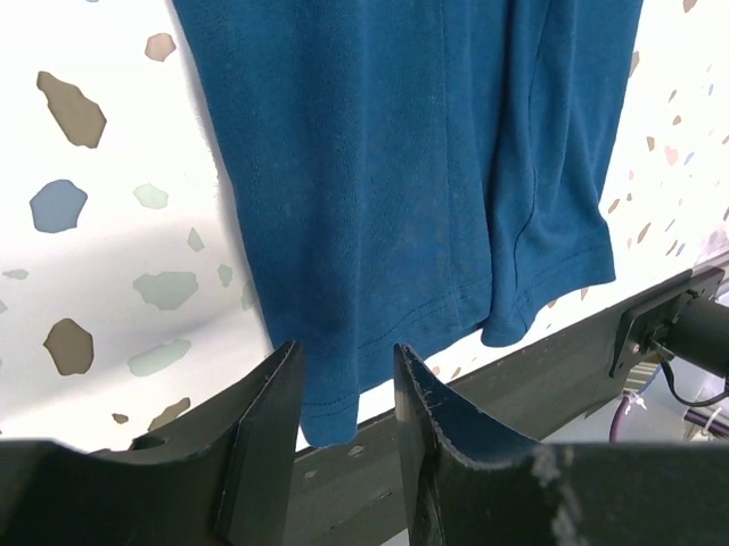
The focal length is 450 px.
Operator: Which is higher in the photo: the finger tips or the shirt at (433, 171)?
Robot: the shirt at (433, 171)
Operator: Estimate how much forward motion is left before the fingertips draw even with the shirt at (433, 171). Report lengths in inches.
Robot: 2.9 in
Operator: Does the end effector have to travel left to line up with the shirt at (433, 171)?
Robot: no
